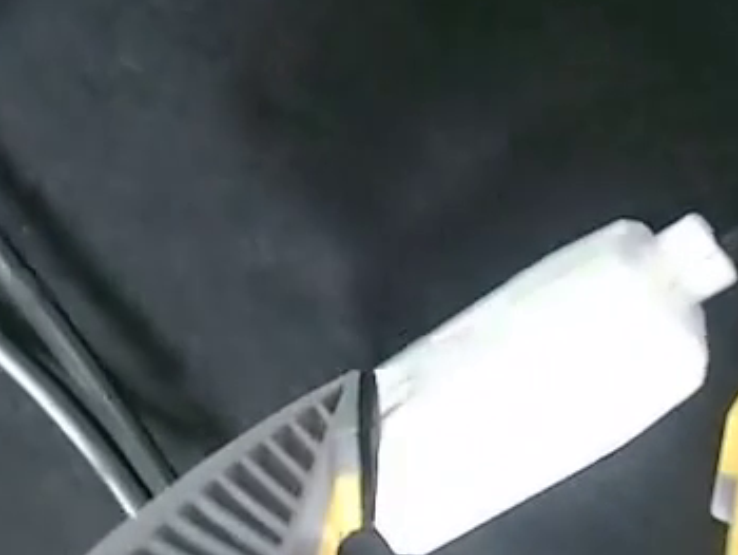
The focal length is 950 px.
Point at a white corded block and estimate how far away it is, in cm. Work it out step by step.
Location: (536, 383)
Opposite edges: (378, 478), (728, 262)
Size in pixels = √((728 - 378)² + (478 - 262)²) = 411 px
Real size ≈ 5.6 cm
Distance = focal length · real size / size in pixels = 950 · 5.6 / 411 = 12.9 cm
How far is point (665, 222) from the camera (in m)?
0.135
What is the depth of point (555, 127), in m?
0.130
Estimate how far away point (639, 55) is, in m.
0.126
